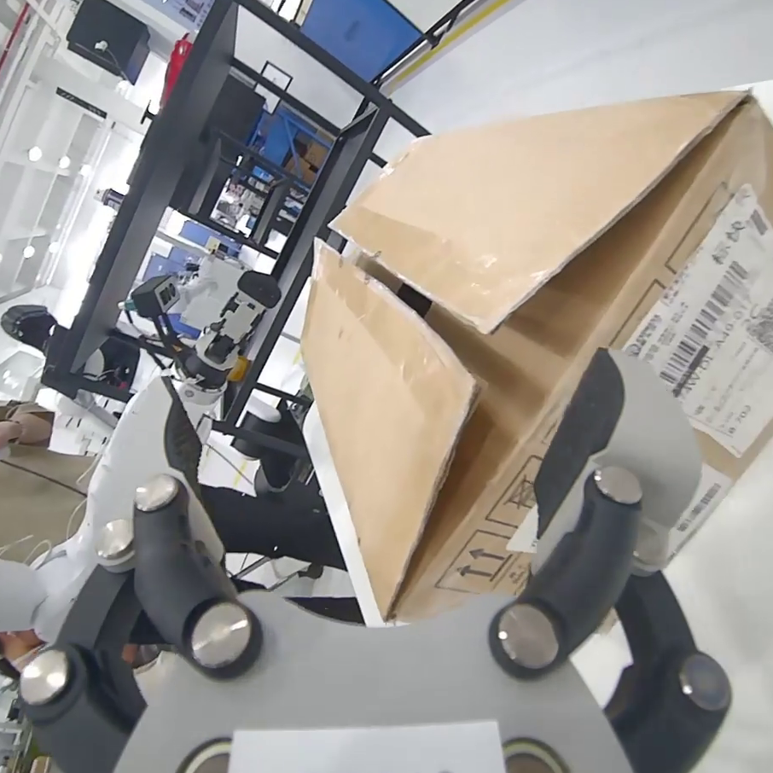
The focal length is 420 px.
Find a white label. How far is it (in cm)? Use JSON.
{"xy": [431, 753], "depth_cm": 4.5}
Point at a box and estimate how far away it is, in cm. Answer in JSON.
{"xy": [666, 231], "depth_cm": 13.7}
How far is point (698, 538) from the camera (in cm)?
22.7
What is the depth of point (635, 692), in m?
0.068
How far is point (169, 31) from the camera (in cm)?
264.0
